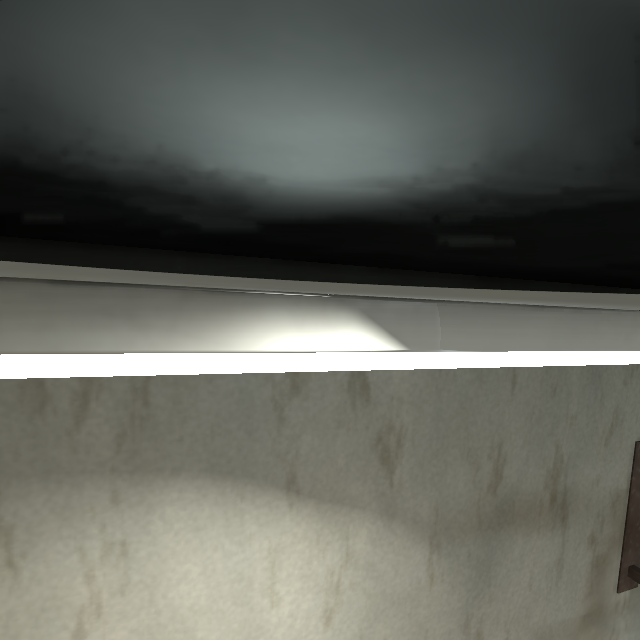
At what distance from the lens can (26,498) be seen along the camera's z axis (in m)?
0.814

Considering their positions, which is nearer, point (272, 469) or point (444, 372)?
point (272, 469)

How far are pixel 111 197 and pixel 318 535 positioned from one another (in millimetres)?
1080

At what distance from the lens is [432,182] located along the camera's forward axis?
0.965 ft

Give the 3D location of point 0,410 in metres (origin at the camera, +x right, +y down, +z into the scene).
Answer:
(-0.731, 0.207, 0.783)

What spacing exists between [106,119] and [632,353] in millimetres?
711

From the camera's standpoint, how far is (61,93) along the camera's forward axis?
185 mm

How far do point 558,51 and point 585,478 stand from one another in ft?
6.004

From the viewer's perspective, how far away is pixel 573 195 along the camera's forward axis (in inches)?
12.16

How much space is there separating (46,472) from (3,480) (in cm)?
8.4

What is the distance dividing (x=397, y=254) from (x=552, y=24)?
2.218 feet

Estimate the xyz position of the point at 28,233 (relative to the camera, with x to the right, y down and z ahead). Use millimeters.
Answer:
(-648, -192, 760)

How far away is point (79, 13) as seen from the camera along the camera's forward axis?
12.9 centimetres

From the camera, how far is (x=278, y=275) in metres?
1.057

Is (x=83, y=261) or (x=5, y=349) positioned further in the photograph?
(x=83, y=261)

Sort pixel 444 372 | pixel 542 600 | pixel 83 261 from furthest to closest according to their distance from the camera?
pixel 542 600 → pixel 444 372 → pixel 83 261

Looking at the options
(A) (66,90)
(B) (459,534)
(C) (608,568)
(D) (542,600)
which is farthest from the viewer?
(C) (608,568)

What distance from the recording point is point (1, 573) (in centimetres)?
81.1

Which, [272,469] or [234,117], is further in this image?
[272,469]

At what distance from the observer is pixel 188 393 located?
0.909 metres

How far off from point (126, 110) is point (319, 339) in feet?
0.755

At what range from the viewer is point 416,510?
1.178m

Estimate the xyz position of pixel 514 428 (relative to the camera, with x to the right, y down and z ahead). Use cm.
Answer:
(73.2, 40.9, 128.8)
